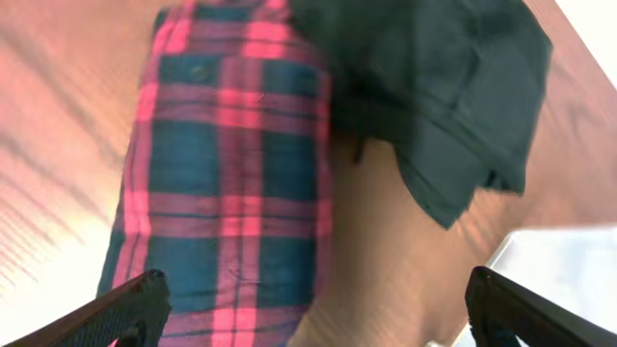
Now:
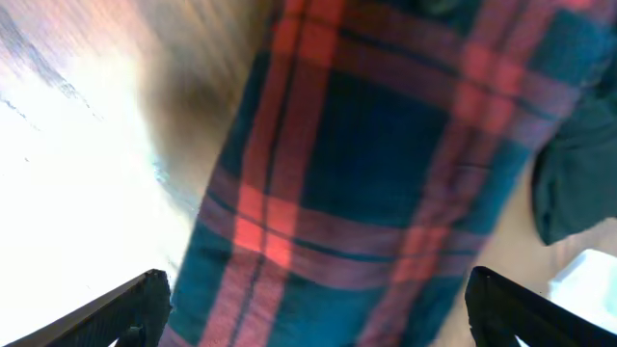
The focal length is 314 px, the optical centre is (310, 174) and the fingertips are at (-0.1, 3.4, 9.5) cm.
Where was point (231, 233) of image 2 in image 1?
[124, 225]
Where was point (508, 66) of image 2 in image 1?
[252, 93]
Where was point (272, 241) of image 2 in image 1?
[141, 220]
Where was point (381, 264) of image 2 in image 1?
[202, 220]
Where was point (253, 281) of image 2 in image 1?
[133, 249]
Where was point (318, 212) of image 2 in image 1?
[158, 193]
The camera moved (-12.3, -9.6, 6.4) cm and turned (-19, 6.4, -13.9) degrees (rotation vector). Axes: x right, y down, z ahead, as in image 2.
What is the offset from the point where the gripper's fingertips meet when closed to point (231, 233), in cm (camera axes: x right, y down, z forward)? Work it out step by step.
In image 1: (124, 225)
Lens distortion: small
Without the rotation = (124, 225) rotated by (19, -6.4, 13.9) degrees = (73, 64)
Shift in y = 64 - 233 = -169 px
Pixels from centre = 64 - 174 = -110 px
Depth = (focal length * move down - pixels from centre * move ahead) / shift = (314 * (-9.6) - (-110) * 6.4) / (-169) = (-3014.4 - (-704)) / (-169) = -2310.4 / (-169) = 13.7 cm
Right of the camera = (x - centre x) * depth / focal length = (231 - 310) * 13.7 / 314 = -3.4 cm
Down from the camera = (y - centre y) * depth / focal length = (233 - 174) * 13.7 / 314 = 2.6 cm
From the fingertips = (right, down, depth) - fingertips = (-3.4, 2.6, 13.7) - (-0.1, 3.4, 9.5) = (-3.3, -0.8, 4.2) cm
Between the fingers? no
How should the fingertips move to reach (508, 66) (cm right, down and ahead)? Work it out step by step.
In image 1: (252, 93)
Lens distortion: small
Without the rotation = (252, 93) rotated by (19, -6.4, 13.9) degrees = (242, -57)
Shift in x = 242 - 508 = -266 px
Pixels from centre = 242 - 310 = -68 px
Depth = (focal length * move right - pixels from centre * move ahead) / shift = (314 * (-12.3) - (-68) * 6.4) / (-266) = (-3862.2 - (-435.2)) / (-266) = -3427 / (-266) = 12.9 cm
Right of the camera = (x - centre x) * depth / focal length = (508 - 310) * 12.9 / 314 = 8.1 cm
Down from the camera = (y - centre y) * depth / focal length = (66 - 174) * 12.9 / 314 = -4.4 cm
From the fingertips = (right, down, depth) - fingertips = (8.1, -4.4, 12.9) - (-0.1, 3.4, 9.5) = (8.2, -7.8, 3.4) cm
Between the fingers? no
